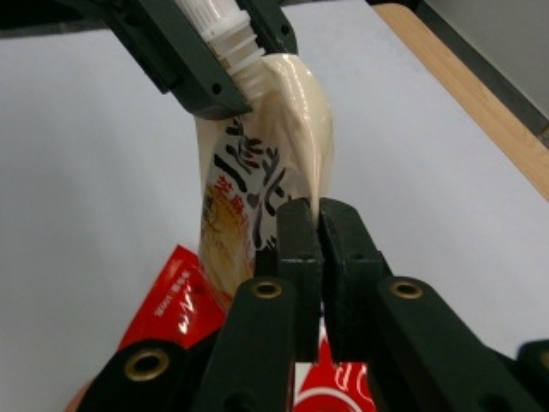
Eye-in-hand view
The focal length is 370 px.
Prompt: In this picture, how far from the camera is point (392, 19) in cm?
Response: 52.7

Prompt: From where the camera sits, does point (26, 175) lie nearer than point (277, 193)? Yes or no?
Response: no

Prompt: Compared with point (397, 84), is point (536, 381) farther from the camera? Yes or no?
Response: no

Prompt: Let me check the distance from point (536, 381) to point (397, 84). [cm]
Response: 42.4

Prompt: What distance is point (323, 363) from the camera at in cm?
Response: 25.0

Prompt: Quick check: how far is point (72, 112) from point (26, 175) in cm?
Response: 7.6

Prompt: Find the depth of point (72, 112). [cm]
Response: 34.8

